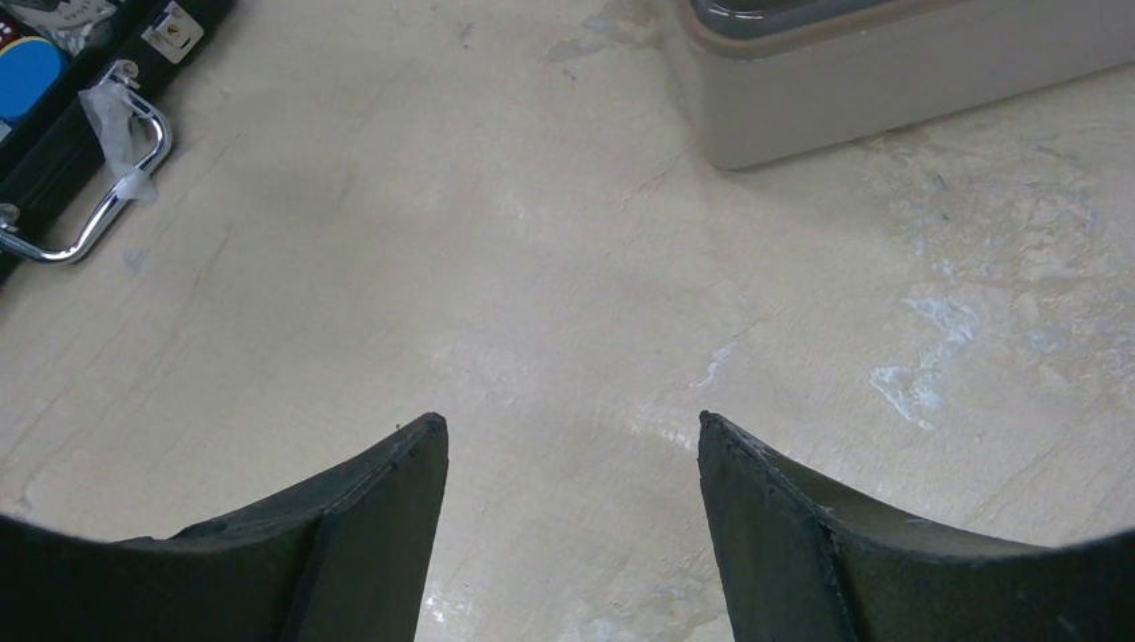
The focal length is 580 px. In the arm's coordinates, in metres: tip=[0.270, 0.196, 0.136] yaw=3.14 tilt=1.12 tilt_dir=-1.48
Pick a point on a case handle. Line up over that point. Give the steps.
Case handle: pixel (93, 220)
Going straight down, the gripper lands at: (624, 464)
Error right in the image ≈ -0.304 m
Error up in the image ≈ 0.142 m
Image right, in the arm's axes = (cos(yaw), sin(yaw)) = (cos(3.14), sin(3.14)) = (-1.000, 0.002)
Image up, in the arm's axes = (-sin(yaw), cos(yaw)) = (-0.002, -1.000)
Move = error right × image right + error up × image up = -0.304 × (-1.000, 0.002) + 0.142 × (-0.002, -1.000) = (0.304, -0.143) m
Goal = tip + move = (0.270, 0.196) + (0.304, -0.143) = (0.574, 0.053) m
Length of the move = √(0.304² + (-0.143)²) = 0.336 m
Lined up before moving (within 0.02 m)? 0.336 ≥ 0.02, so no
